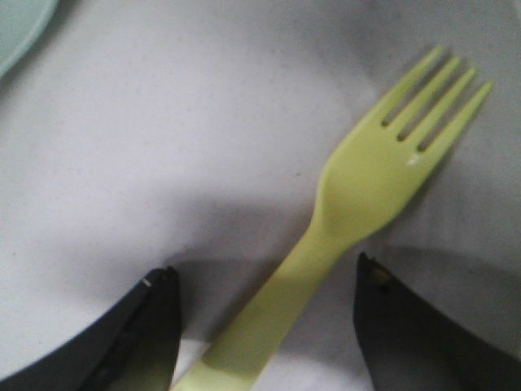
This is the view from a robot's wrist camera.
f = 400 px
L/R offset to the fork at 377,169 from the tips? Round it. Right: 3 centimeters.
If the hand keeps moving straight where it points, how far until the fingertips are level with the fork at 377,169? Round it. 1 centimeter.
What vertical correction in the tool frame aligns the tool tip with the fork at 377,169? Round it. Up: 4 centimeters.
